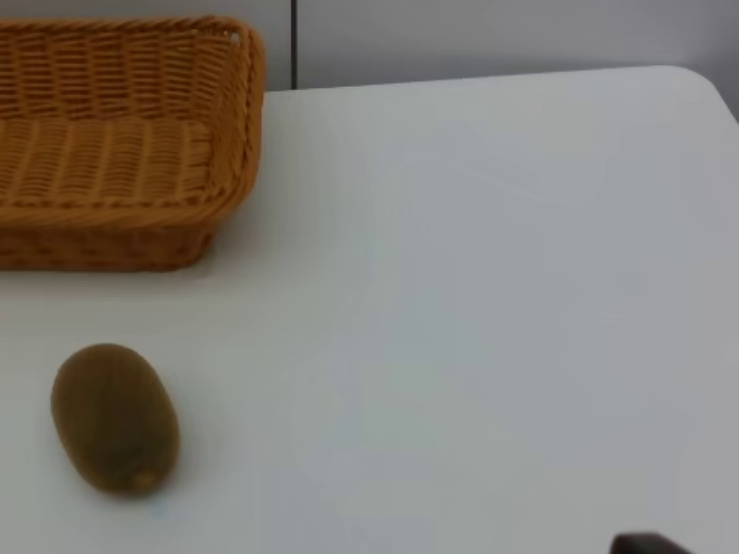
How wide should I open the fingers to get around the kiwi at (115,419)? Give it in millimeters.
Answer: 50mm
